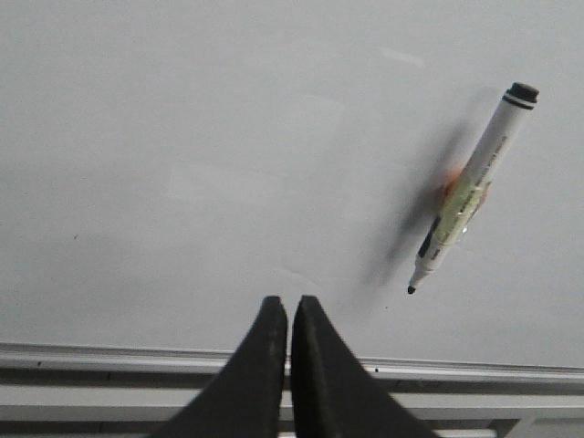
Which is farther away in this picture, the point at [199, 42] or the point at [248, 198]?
the point at [248, 198]

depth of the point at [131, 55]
8 in

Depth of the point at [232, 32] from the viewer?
8 in

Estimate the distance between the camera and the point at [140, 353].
12 in

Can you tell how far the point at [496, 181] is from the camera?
10 in

